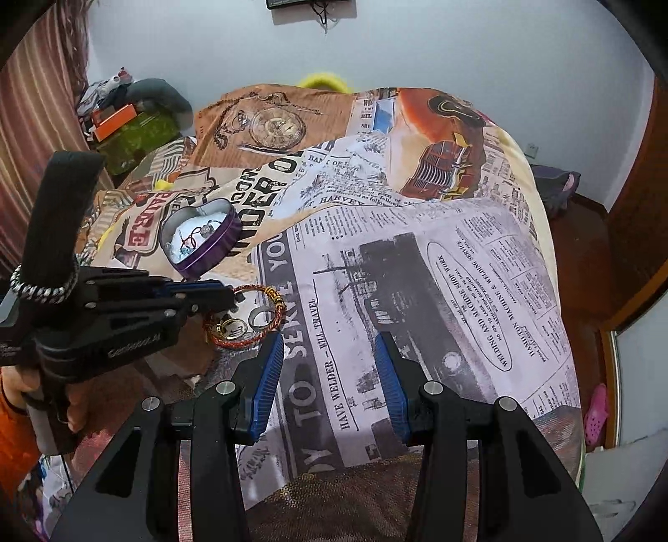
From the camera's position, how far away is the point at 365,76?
3.265ft

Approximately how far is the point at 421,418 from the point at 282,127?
0.605 m

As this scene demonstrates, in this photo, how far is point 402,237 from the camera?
22.4 cm

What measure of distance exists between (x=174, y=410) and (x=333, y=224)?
0.196 m

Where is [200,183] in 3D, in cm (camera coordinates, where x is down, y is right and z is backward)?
(-20.3, -27.5, -49.1)

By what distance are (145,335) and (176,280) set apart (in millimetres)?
182

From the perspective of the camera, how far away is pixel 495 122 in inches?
38.38

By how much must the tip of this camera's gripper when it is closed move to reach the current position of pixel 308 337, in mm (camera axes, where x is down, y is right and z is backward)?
(5, -12, -41)

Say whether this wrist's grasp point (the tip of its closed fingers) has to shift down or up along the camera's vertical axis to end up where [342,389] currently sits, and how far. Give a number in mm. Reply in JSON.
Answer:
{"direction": "down", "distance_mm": 32}

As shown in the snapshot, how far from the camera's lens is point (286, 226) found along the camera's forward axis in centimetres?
25.9

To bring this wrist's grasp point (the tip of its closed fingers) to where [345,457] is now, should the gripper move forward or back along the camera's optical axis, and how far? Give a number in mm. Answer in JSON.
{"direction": "back", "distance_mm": 19}

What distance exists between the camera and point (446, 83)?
904mm

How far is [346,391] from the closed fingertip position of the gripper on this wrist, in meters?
0.039

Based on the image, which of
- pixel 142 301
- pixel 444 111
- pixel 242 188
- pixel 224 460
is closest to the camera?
pixel 224 460

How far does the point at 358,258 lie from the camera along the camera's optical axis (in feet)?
0.699

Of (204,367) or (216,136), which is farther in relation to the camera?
(216,136)

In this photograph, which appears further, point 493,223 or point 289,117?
point 289,117

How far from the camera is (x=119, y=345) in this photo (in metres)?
0.089

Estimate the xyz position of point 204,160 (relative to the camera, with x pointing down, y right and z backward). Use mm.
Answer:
(-261, -273, -493)

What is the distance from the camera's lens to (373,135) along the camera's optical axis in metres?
0.388

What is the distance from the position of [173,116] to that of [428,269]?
6.185ft

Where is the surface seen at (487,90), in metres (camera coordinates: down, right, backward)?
(-0.936, 0.816, -0.849)

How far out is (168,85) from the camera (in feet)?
3.322

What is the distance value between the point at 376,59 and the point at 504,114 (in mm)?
730

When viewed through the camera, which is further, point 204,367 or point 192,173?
point 192,173

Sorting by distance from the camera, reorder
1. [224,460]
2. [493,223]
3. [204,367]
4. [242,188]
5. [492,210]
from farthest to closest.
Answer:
[242,188] > [492,210] > [493,223] > [204,367] > [224,460]

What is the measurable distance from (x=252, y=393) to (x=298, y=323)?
10.4cm
